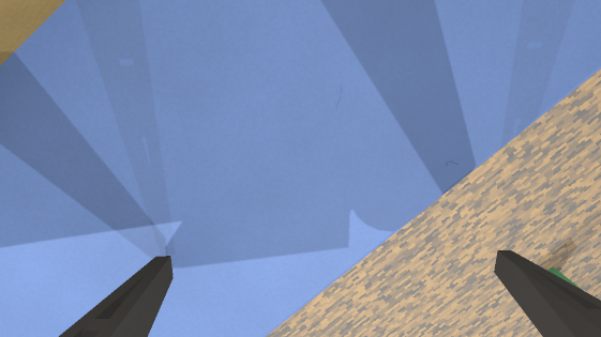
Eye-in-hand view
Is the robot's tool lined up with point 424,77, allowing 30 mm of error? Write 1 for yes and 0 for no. 0
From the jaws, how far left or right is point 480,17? Right: 3.1 cm
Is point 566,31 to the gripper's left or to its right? Right
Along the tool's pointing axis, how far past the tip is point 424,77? 0.5 cm
